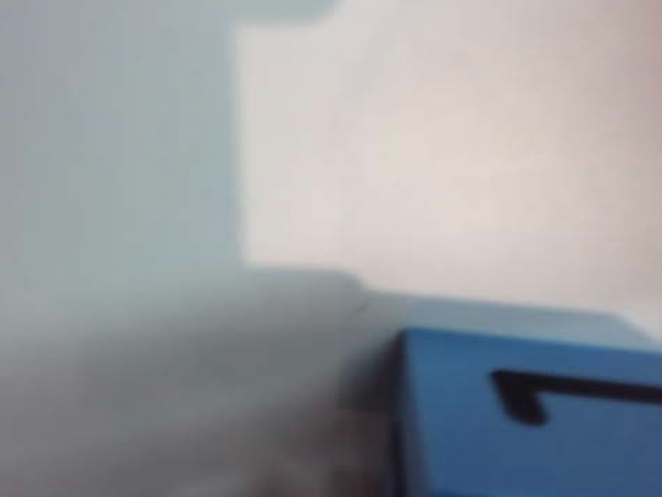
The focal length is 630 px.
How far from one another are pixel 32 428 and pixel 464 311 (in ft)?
0.306

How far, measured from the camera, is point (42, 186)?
117mm

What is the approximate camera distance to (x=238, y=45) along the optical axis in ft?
0.360

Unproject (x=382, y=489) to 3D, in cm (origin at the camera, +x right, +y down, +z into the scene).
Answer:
(1.0, 4.8, 12.5)

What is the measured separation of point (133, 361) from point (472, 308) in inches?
2.67

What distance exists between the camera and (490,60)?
10.8 centimetres

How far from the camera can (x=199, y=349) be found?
0.407ft

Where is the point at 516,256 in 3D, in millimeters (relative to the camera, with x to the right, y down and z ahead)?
(34, 1, 117)

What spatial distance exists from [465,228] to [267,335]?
43 millimetres

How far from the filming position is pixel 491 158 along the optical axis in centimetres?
11.2

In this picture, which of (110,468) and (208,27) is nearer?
(208,27)

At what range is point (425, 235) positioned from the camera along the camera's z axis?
0.117 metres

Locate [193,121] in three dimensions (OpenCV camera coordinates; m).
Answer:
(-0.025, -0.023, 0.113)

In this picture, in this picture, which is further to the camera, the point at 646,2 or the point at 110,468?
the point at 110,468

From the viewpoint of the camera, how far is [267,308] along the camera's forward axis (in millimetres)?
121

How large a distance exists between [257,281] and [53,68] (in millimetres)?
53

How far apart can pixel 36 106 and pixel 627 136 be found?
0.340ft

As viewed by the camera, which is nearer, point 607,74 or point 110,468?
point 607,74

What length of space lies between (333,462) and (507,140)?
7.2 centimetres

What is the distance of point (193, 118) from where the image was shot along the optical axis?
4.45 inches

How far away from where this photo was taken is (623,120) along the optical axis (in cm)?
11.0
